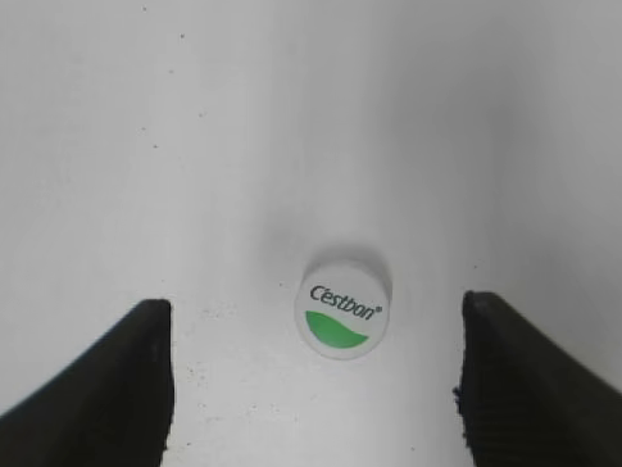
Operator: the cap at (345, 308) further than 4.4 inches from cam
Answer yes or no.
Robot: Yes.
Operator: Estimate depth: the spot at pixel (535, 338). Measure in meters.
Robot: 0.099 meters.
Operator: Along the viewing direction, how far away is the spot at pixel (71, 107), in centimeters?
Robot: 21.2 centimeters.
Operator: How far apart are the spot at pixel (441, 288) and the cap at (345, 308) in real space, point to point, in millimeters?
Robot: 35 millimeters.
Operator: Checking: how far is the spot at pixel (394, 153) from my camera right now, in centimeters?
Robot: 20.3 centimeters.
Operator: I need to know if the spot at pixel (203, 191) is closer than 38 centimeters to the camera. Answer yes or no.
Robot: Yes.
